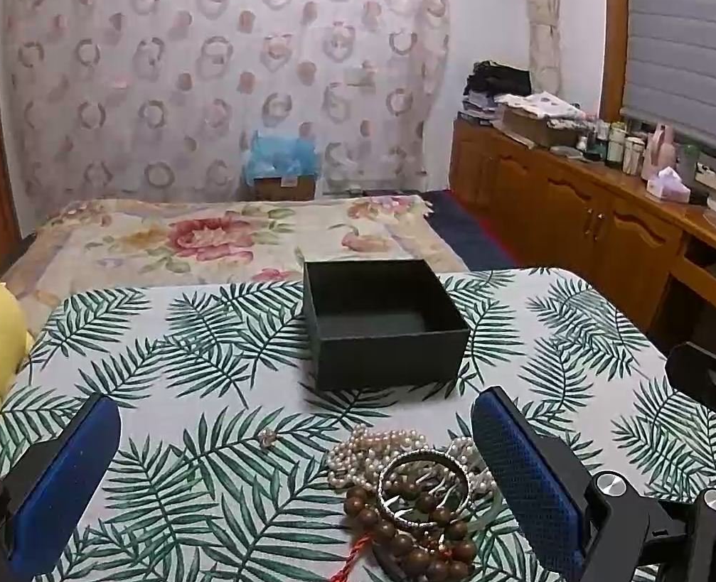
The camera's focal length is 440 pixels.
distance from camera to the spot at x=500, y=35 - 2.14 m
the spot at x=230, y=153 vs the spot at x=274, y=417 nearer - the spot at x=274, y=417
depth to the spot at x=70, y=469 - 0.07 m
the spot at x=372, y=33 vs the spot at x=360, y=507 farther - the spot at x=372, y=33
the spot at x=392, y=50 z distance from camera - 2.02 m
